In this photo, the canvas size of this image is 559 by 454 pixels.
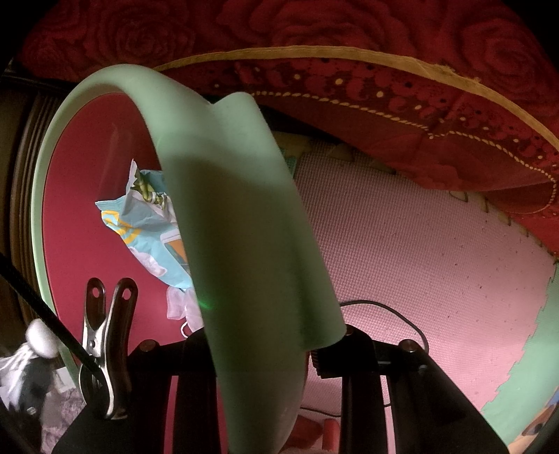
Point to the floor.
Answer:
(402, 244)

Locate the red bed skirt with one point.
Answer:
[384, 101]

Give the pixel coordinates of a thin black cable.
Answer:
[390, 309]

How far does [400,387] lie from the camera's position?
2.29 inches
